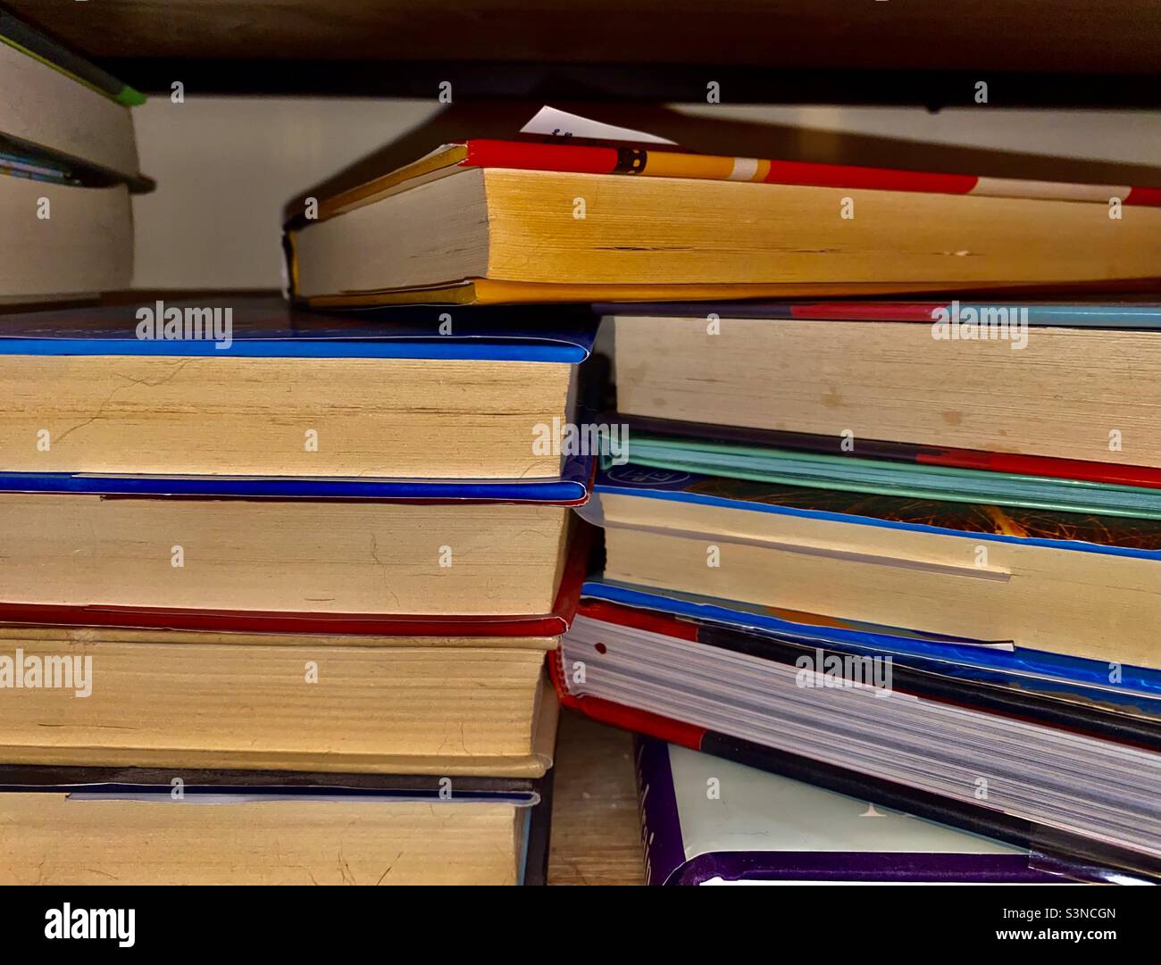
**Question:** From this vantage point, how far off is the hardcover book at 802,834?
**Answer:** 33.5cm

